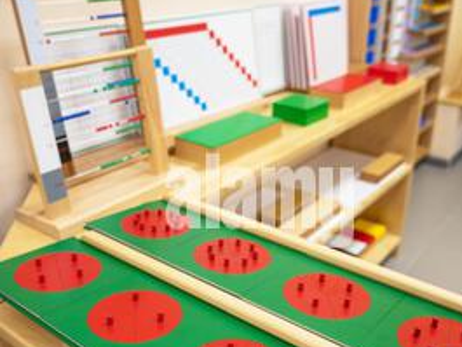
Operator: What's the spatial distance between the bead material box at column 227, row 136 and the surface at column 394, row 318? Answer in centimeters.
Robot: 42.3 cm.
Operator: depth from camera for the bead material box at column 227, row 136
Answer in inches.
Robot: 36.7 in.
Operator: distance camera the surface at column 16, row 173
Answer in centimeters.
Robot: 83.3 cm.
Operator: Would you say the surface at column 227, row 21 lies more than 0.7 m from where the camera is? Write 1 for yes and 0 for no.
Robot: 1
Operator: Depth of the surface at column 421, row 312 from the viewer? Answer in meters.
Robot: 0.627 m.
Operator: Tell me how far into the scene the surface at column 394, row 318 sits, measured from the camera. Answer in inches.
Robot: 24.4 in.
